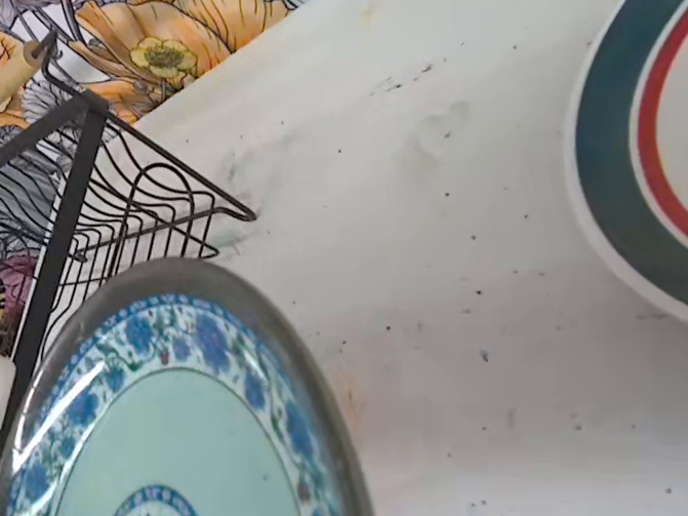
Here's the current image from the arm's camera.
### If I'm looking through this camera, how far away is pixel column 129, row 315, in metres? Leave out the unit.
0.160

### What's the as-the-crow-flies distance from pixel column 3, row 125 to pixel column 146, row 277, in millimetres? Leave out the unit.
745

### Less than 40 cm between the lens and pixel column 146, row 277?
Yes

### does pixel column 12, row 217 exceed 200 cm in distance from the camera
No

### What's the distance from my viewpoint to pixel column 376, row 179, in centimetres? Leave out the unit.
44.8

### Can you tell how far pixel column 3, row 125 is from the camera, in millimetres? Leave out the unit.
781

